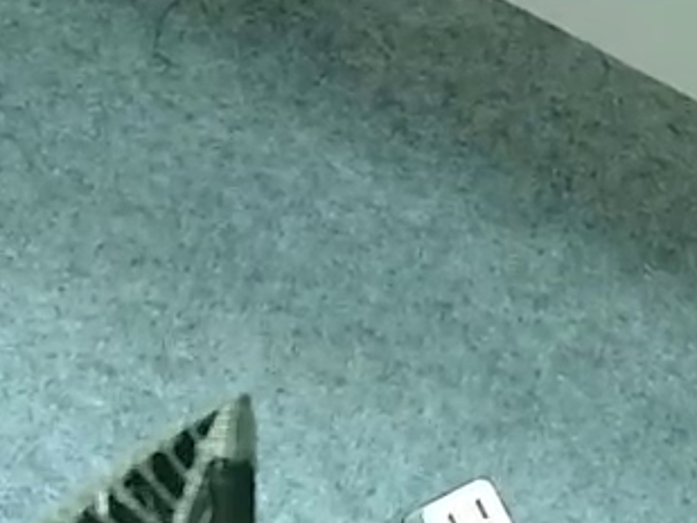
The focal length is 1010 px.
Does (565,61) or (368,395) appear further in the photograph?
(565,61)

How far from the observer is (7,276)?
345 mm

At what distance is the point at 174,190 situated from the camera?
37.7cm

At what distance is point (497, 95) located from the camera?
44.7cm

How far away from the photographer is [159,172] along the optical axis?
377mm

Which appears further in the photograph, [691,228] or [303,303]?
[691,228]

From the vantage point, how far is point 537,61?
0.462 meters

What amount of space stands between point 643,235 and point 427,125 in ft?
0.355

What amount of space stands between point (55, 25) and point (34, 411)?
14.9 cm

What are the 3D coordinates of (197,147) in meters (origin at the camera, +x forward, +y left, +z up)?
(0.387, 0.058, 0.044)

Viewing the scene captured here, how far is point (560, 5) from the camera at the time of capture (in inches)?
18.26

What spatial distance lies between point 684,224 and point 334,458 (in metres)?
0.202

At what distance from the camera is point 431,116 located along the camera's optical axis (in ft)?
1.411

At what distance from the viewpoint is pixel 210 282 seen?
1.210 ft

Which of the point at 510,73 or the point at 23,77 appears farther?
the point at 510,73

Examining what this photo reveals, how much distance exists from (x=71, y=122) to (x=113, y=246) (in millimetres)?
51

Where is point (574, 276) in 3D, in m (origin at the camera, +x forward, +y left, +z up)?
(0.427, -0.094, -0.006)

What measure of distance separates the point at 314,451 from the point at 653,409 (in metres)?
0.147

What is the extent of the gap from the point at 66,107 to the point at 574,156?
21.8 centimetres

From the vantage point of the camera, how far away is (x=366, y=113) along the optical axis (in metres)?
0.419

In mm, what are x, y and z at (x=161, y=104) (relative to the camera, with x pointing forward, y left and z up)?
(388, 72, 60)
